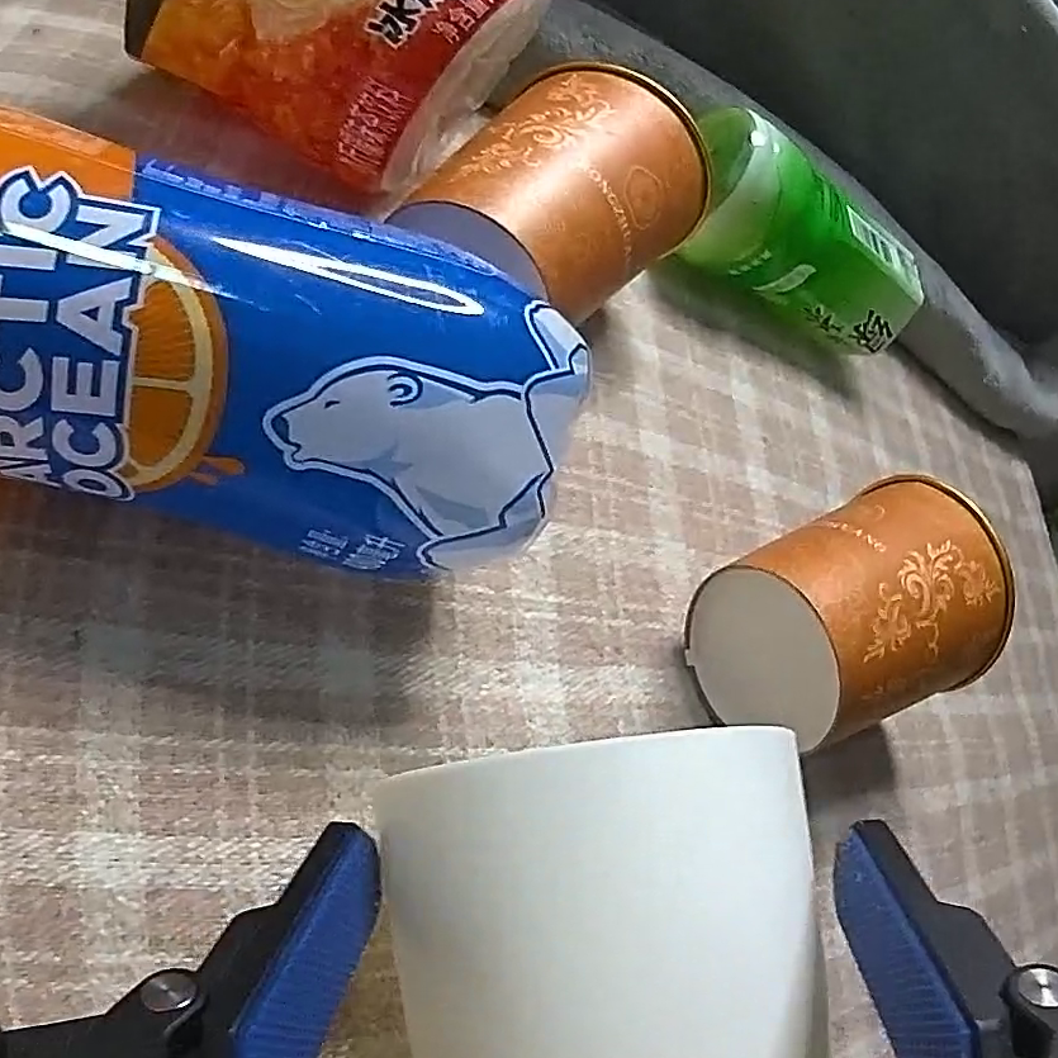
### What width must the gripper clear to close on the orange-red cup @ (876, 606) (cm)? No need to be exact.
5 centimeters

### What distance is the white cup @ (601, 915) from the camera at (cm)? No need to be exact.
9 centimeters

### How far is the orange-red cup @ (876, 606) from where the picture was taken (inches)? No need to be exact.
7 inches

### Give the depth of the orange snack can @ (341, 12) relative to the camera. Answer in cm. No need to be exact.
13 centimeters

